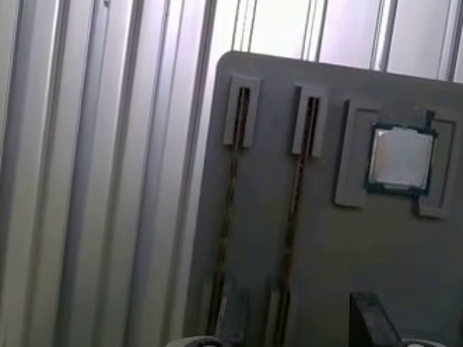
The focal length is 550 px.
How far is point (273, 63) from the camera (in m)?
0.30
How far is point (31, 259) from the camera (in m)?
0.31
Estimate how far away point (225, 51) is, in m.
0.31
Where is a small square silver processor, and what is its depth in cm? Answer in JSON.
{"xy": [402, 150], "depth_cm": 29.7}
